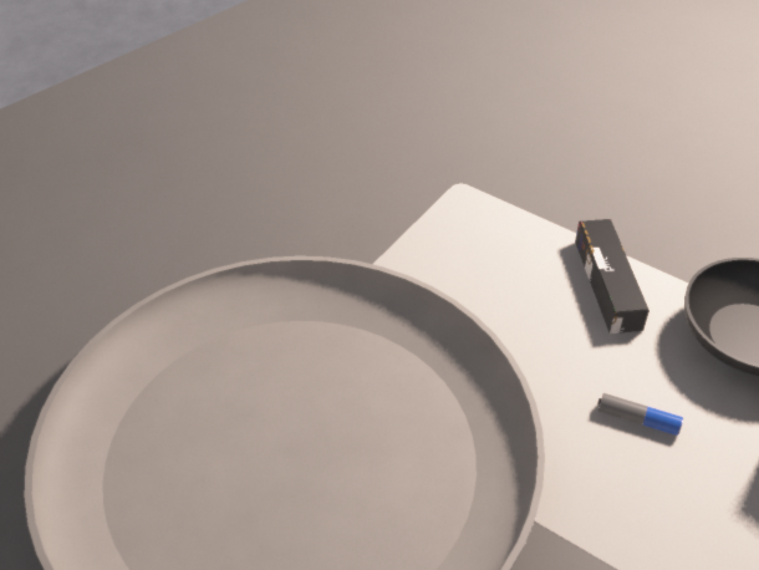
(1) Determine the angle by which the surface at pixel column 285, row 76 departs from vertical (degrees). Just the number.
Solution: 90
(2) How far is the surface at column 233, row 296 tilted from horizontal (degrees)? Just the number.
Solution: 31
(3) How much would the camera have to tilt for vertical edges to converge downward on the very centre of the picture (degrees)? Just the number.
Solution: 44
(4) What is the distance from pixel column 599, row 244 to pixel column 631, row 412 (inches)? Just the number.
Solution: 4.7
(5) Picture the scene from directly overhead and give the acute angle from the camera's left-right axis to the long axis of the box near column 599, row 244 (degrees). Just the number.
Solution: 83
